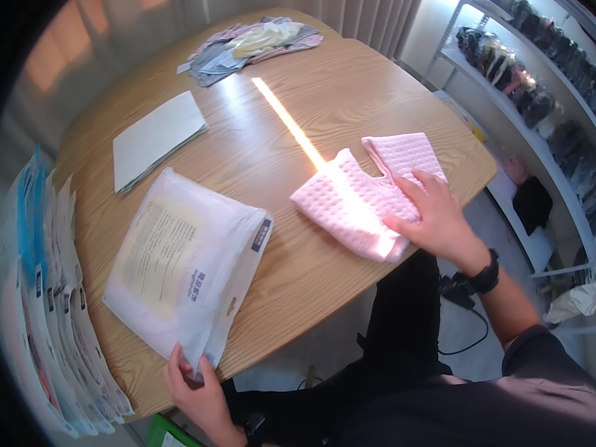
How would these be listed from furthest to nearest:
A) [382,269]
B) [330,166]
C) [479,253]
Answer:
[330,166] → [382,269] → [479,253]

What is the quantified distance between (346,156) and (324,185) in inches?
2.61

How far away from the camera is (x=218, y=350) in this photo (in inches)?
11.24

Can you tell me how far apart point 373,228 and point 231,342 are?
0.266 meters

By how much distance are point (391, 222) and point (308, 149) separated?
7.49 inches

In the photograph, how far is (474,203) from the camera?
105.9cm

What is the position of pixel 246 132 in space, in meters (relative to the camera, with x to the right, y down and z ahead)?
(-0.103, -0.173, 0.407)

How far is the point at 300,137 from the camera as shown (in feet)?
1.313

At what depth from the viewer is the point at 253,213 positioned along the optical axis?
0.326 meters

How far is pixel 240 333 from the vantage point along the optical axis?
29.8cm

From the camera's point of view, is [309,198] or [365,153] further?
[365,153]

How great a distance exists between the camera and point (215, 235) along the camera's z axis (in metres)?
0.305

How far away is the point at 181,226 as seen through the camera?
31.1 cm

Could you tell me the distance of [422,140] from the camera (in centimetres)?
36.6

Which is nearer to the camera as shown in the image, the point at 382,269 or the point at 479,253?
the point at 479,253

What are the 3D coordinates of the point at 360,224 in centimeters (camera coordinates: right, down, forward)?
(8.6, 0.1, 31.0)

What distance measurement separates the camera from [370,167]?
373 mm

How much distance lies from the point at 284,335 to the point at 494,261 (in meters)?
0.321

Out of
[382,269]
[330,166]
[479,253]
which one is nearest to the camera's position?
[479,253]

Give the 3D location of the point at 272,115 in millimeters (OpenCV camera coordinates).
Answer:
(-56, -211, 417)

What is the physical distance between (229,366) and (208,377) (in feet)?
0.141

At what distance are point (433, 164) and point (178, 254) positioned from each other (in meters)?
0.446

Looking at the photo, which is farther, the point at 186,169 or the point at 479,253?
the point at 186,169
